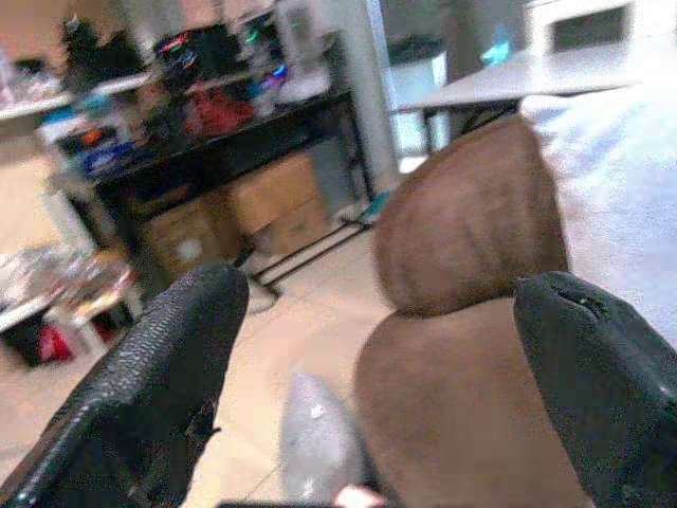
Give me the range from the camera to the spot at x=248, y=478. A rough figure will do.

104 centimeters.

Checking: how far is the spot at x=608, y=332 from my camera right now? A rough figure will do.

7 centimeters.

What's the distance to the spot at x=586, y=405 from the camera position? A rough figure will do.

7 centimeters.

For this image, determine the depth of the spot at x=659, y=345. A rough figure will do.

7 centimeters.

What depth would a depth sensor at the camera report for the spot at x=290, y=489? A rough figure will do.

70 centimeters.

The spot at x=586, y=405 is how far from the spot at x=248, y=478? A rough figure will do.

114 centimeters.

